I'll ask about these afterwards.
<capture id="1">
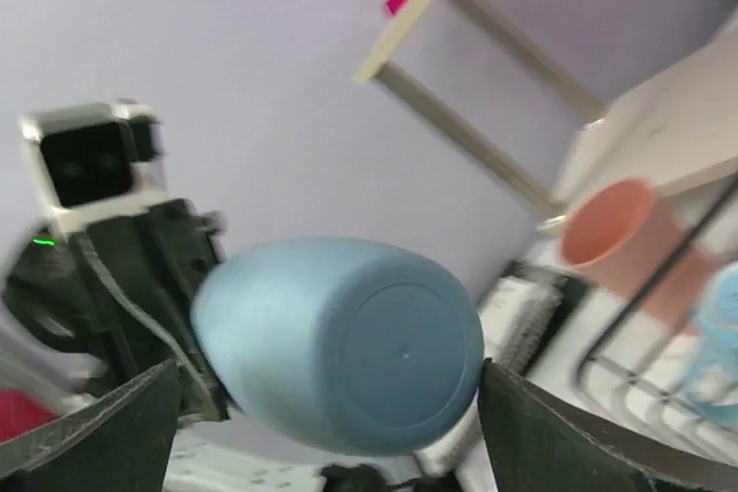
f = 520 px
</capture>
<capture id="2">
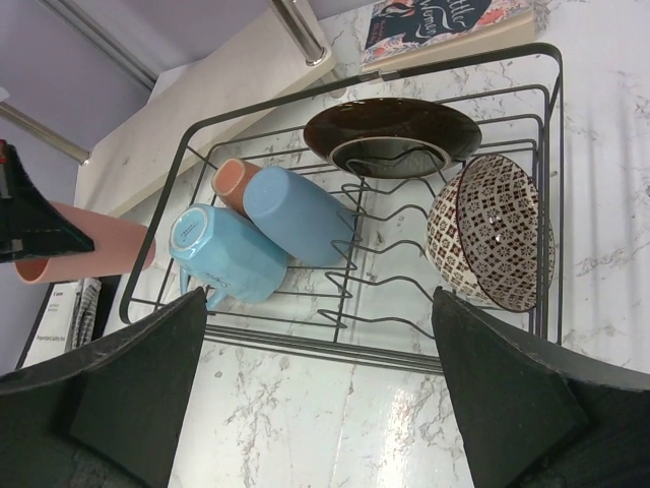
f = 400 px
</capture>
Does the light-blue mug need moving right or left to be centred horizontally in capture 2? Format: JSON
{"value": "right"}

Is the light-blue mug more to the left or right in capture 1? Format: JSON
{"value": "right"}

